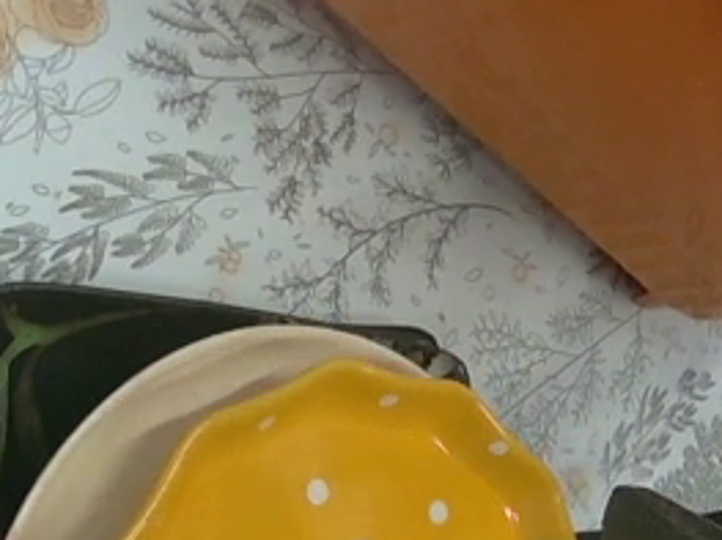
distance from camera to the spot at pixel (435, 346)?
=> About 15.6 in from the camera.
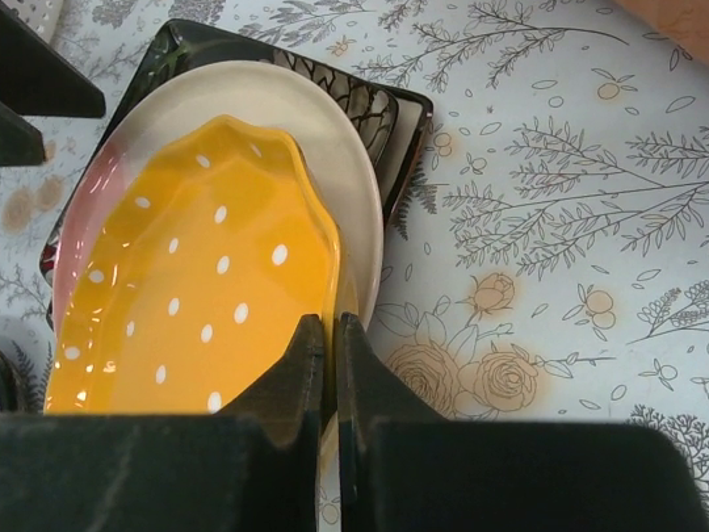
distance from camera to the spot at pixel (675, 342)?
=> About 8.2 in from the camera.
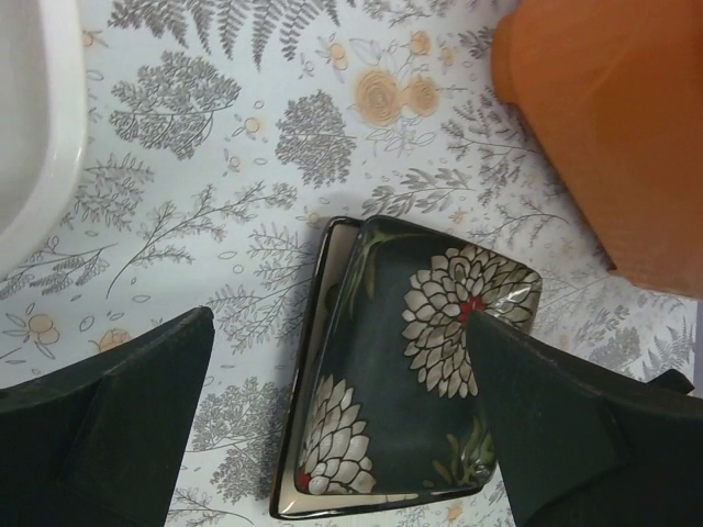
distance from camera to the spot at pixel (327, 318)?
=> About 11.3 in from the camera.
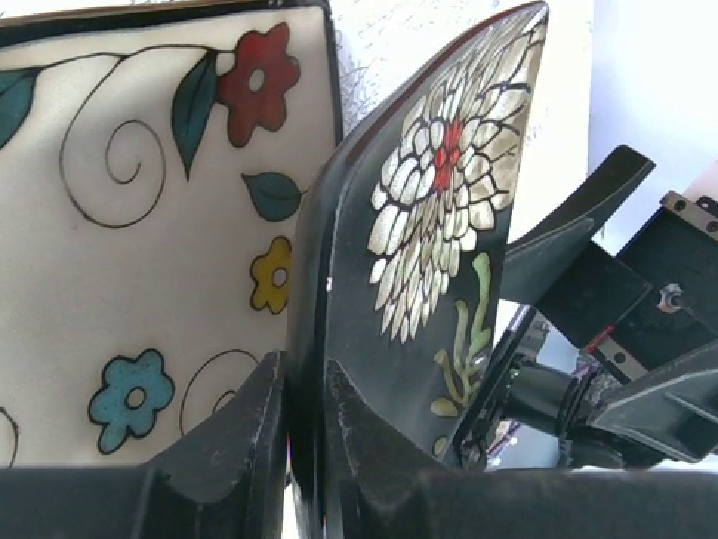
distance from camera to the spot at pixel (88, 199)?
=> About 6.6 in from the camera.
